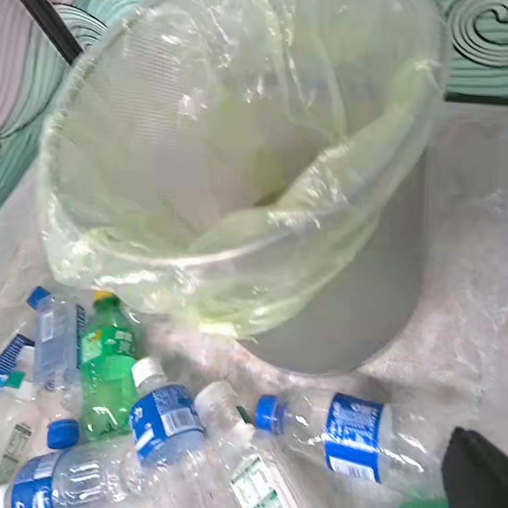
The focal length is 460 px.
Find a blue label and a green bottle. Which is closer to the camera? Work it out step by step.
Blue label: at (354, 416), depth ≈ 36.6 cm
Green bottle: at (111, 331), depth ≈ 50.2 cm
Depths: 36.6 < 50.2
Closer to the camera: blue label
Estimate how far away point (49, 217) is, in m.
0.274
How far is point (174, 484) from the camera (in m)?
0.445
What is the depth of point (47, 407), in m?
0.547
